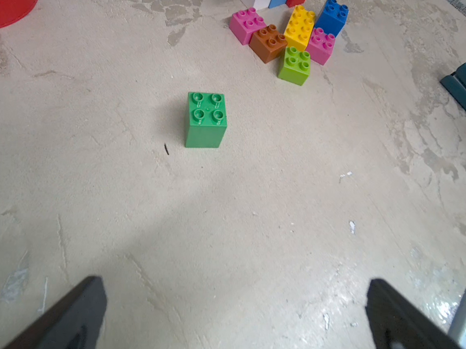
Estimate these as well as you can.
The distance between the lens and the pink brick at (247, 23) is 0.317 m.
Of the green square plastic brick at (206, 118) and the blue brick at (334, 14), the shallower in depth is the green square plastic brick.
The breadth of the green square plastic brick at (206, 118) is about 0.032 m.
